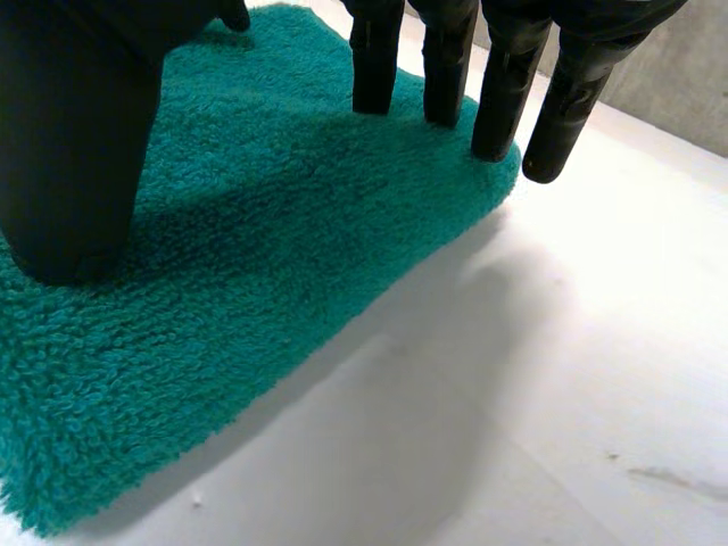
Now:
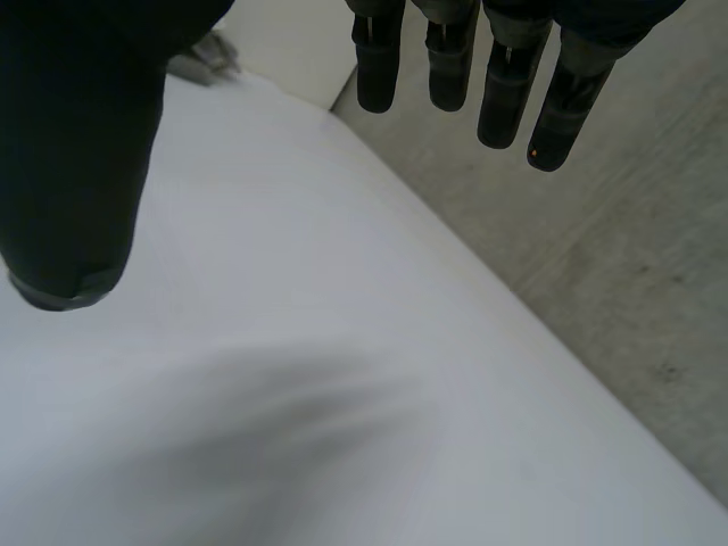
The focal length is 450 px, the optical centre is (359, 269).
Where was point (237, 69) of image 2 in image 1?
out of view
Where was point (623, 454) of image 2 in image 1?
out of view
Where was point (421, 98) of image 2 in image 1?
out of view
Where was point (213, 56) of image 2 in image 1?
out of view
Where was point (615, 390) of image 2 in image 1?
out of view
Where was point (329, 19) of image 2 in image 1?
out of view
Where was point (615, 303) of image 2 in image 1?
out of view
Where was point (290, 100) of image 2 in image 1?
out of view
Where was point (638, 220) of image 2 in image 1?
out of view
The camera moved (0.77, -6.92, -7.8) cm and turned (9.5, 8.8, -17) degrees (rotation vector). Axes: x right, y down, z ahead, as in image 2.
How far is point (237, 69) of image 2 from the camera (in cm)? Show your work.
Match in image 1: out of view, so can't triangulate
Estimated depth ≈ 73.7 cm
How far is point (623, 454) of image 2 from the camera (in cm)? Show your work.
Match in image 1: out of view, so can't triangulate
Estimated depth ≈ 48.1 cm
